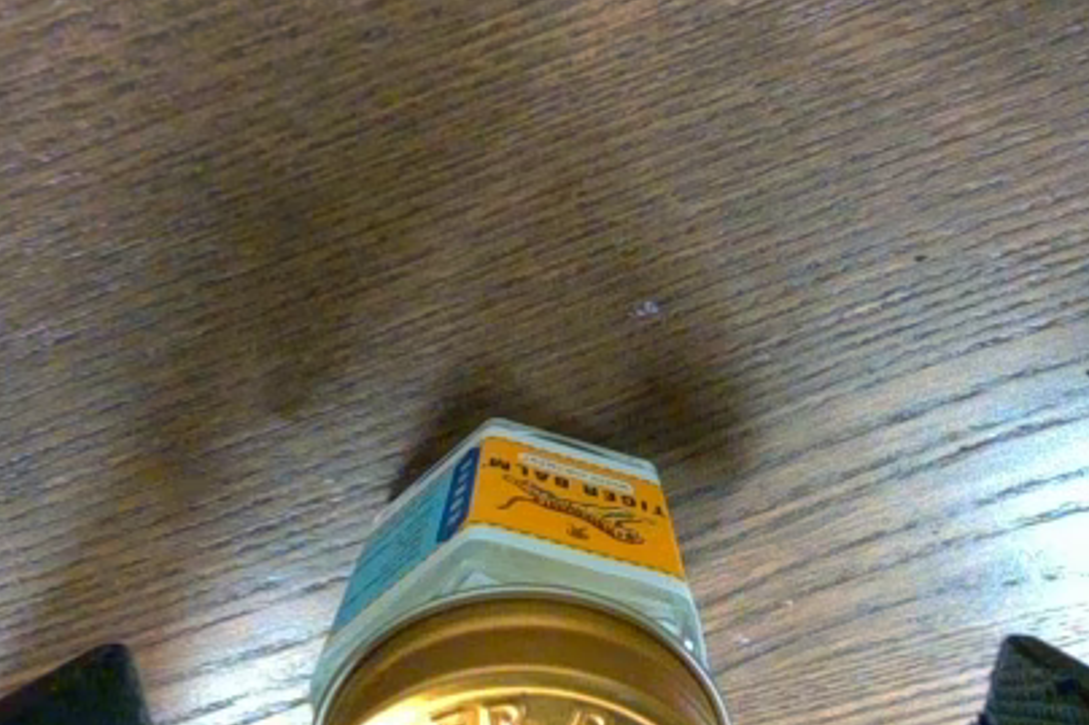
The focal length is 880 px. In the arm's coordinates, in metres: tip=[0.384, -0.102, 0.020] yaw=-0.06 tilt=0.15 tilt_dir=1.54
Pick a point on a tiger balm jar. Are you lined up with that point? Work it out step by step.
Tiger balm jar: pixel (516, 675)
Spot straight below the gripper: (566, 688)
Gap right in the image ≈ -0.004 m
Gap up in the image ≈ 0.014 m
Image right, in the arm's axes = (cos(yaw), sin(yaw)) = (cos(-0.06), sin(-0.06)) = (0.998, -0.060)
Image up, in the arm's axes = (-sin(yaw), cos(yaw)) = (0.060, 0.998)
Move = gap right * image right + gap up * image up = -0.004 * (0.998, -0.060) + 0.014 * (0.060, 0.998) = (-0.003, 0.014) m
Goal = tip + move = (0.384, -0.102) + (-0.003, 0.014) = (0.381, -0.088) m
Distance to move = sqrt((-0.003)^2 + 0.014^2) = 0.014 m
Lined up (within 0.02 m)? 0.014 < 0.02, so yes
